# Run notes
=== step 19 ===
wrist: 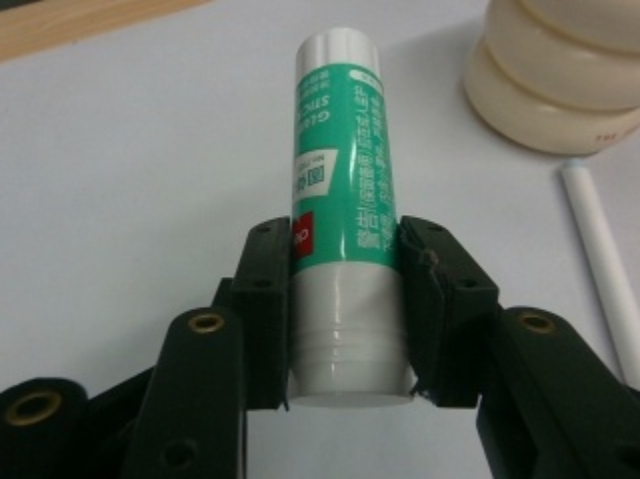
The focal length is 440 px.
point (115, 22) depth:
12.9 in
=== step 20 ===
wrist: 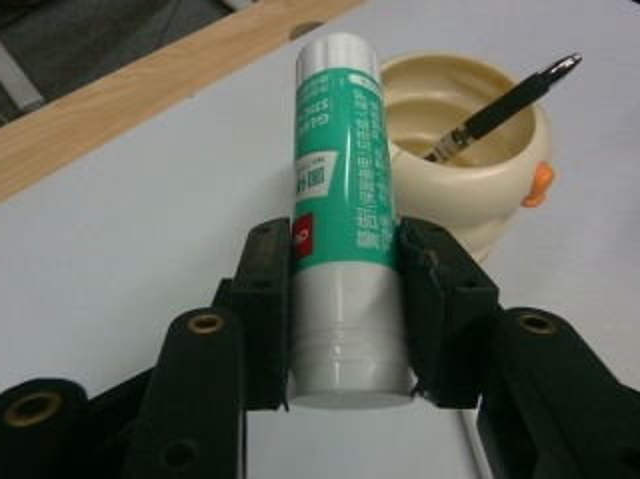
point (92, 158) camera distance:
12.1 in
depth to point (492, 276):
10.7 in
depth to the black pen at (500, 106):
8.2 in
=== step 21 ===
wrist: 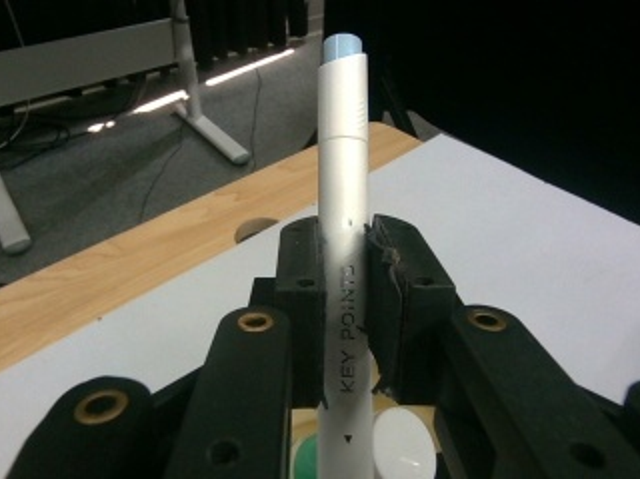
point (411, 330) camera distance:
3.0 in
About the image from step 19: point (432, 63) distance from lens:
11.5 in
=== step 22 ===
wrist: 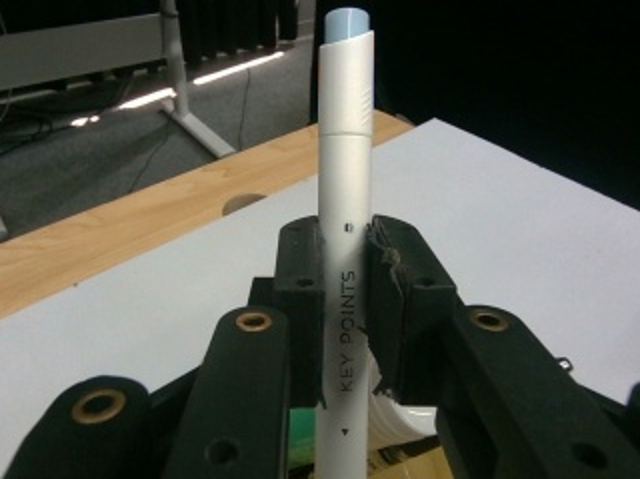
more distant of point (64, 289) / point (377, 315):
Point (64, 289)
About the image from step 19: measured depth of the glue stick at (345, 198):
3.4 in
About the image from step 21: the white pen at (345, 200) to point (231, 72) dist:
89.0 in
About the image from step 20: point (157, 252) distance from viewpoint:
10.6 in
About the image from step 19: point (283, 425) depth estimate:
6.6 in
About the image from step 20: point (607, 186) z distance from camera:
12.3 in
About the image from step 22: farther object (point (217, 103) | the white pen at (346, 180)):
Point (217, 103)
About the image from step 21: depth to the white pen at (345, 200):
3.5 in
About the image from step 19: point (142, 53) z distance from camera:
11.0 in
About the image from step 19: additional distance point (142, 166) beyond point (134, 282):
1.4 in
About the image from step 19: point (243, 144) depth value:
9.5 in
